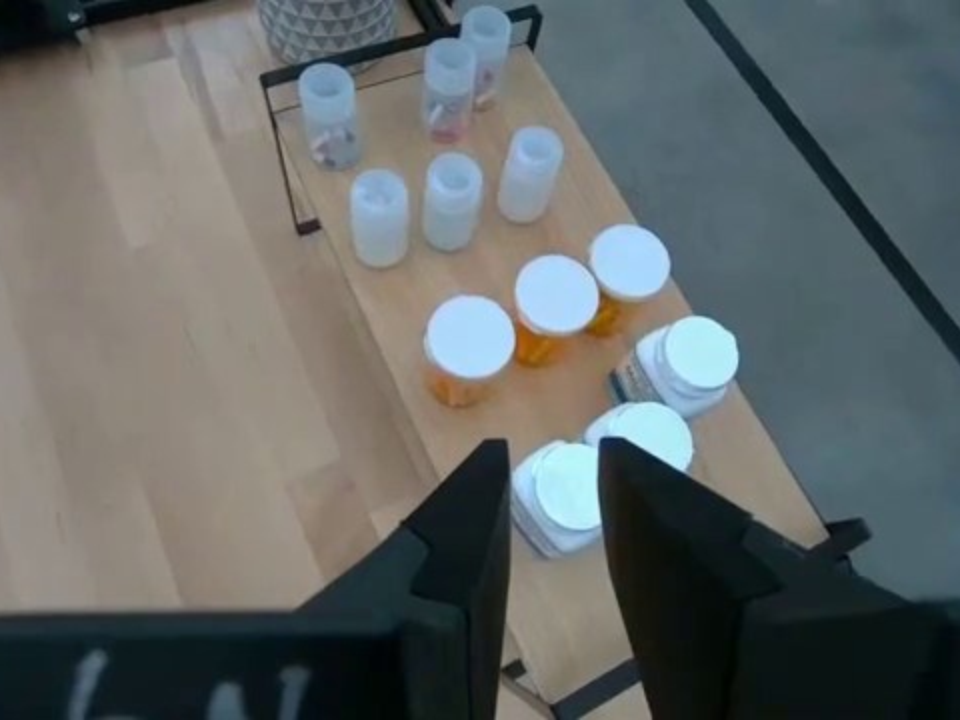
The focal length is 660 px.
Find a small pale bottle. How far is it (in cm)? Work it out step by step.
Location: (453, 179)
Opposite edges: (445, 251), (459, 152)
Apparent size = √((459 − 445)² + (251 − 152)²) = 100 px
Real size ≈ 6.1 cm
Depth = focal length × real size / apparent size = 660 × 6.1 / 100 = 40.3 cm
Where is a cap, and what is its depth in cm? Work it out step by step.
Location: (471, 339)
Opposite edges: (425, 338), (515, 338)
Apparent size = 515 − 425 = 90 px
Real size ≈ 4.5 cm
Depth = focal length × real size / apparent size = 660 × 4.5 / 90 = 33.0 cm
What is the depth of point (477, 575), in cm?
6.3
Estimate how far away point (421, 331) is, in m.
0.397
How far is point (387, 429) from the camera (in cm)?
52.0
